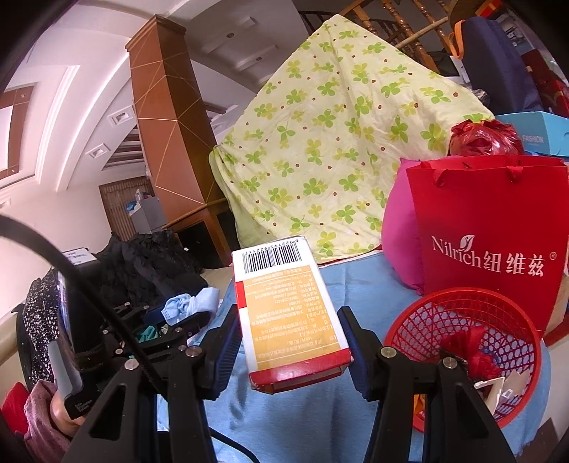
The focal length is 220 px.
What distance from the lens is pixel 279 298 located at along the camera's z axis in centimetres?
11.3

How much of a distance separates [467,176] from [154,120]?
5.361 feet

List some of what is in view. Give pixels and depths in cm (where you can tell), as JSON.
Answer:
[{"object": "red mesh basket", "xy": [461, 356]}, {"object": "mask", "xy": [188, 306], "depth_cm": 21.6}]

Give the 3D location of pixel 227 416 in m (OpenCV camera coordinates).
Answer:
(-0.128, 0.352, 0.352)

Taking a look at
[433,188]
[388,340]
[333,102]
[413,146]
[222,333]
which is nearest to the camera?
[222,333]

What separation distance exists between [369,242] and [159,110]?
1.521 m

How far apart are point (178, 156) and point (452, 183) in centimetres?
136.1

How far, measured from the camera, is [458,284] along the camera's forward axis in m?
0.335

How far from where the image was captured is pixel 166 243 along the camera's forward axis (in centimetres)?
118.9

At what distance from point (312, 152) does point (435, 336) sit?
41.66 inches

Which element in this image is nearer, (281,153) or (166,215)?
(281,153)

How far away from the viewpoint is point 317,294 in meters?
0.111

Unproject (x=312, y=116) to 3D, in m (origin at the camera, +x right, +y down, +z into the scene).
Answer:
(0.133, -0.734, 1.035)

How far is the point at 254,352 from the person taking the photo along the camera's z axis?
3.80 inches

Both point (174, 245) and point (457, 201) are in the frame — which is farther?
point (174, 245)

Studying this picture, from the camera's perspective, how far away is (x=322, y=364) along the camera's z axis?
0.285 ft

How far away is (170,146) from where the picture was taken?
3.672 feet

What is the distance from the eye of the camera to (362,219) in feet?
3.357
